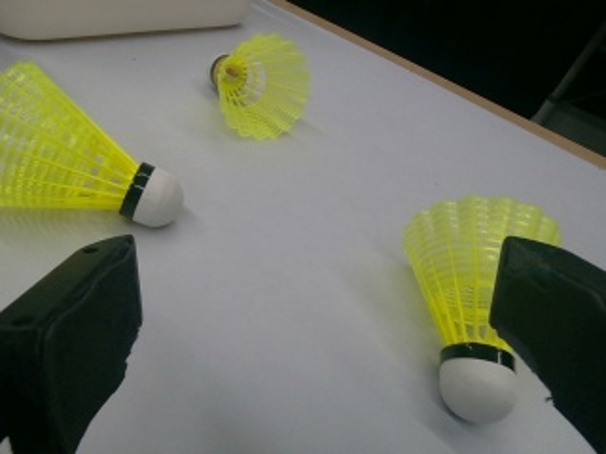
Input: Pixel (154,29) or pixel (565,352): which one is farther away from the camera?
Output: Pixel (154,29)
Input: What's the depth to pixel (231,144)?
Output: 0.259 metres
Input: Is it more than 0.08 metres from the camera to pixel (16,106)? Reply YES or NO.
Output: YES
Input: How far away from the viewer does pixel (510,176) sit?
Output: 0.323 metres
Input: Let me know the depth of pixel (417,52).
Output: 1.550 metres
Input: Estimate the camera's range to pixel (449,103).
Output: 0.409 metres
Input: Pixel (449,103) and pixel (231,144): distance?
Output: 0.250 metres
